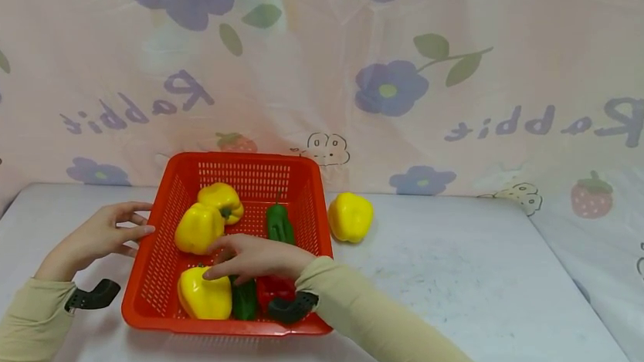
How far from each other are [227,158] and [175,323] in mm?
331

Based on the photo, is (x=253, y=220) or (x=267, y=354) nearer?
(x=267, y=354)

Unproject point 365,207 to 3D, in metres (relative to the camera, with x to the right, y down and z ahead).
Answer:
(0.073, 0.051, 0.641)

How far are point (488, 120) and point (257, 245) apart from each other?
0.409m

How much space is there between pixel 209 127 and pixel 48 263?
1.044 feet

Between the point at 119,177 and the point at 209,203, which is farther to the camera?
the point at 119,177

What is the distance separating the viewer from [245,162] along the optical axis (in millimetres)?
644

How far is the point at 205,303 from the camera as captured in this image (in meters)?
0.467

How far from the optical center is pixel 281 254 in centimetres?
42.4

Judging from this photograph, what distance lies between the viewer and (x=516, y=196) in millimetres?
786

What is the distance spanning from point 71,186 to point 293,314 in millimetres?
537

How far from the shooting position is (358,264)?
24.65 inches

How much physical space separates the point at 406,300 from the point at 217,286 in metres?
0.297

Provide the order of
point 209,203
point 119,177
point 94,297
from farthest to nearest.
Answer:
point 119,177 → point 209,203 → point 94,297

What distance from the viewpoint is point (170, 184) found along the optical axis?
559 millimetres

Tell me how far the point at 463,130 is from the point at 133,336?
599 millimetres

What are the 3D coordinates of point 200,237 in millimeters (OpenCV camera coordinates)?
(-185, 97, 531)

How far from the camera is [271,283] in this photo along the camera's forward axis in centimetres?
48.9

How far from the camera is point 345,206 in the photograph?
0.632 meters

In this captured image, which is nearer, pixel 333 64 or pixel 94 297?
pixel 94 297

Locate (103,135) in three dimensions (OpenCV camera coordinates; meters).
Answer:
(-0.353, -0.082, 0.539)

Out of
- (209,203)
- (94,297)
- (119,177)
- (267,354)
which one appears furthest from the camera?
(119,177)

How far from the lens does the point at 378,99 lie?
0.548 metres
